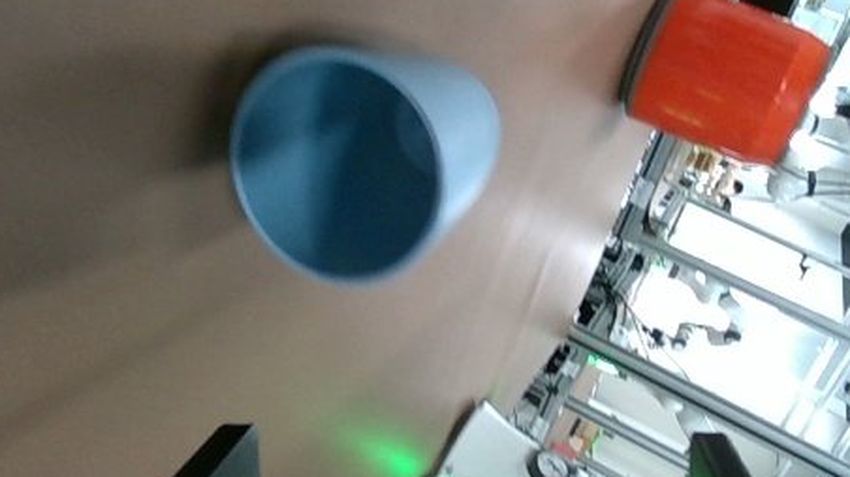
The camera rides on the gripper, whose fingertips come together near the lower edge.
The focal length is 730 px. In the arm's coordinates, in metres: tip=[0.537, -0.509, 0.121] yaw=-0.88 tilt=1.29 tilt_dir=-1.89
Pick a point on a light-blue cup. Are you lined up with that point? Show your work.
Light-blue cup: at (362, 149)
Where the gripper would land, going straight down: (62, 235)
Gap right in the picture: about 0.097 m
Gap up in the picture: about -0.076 m (as if seen from straight overhead; perspective puts the point's pixel above the landing spot)
Picture right, in the arm's axes = (cos(yaw), sin(yaw)) = (cos(-0.88), sin(-0.88)) = (0.637, -0.771)
Picture up, in the arm's axes = (-sin(yaw), cos(yaw)) = (0.771, 0.637)
Move = gap right * picture right + gap up * picture up = 0.097 * (0.637, -0.771) + (-0.076) * (0.771, 0.637) = (0.003, -0.123) m
Target = tip + move = (0.537, -0.509) + (0.003, -0.123) = (0.540, -0.632) m
Length of the move = sqrt(0.003^2 + (-0.123)^2) = 0.123 m
Lined up (within 0.02 m)? 0.123 >= 0.02, so no
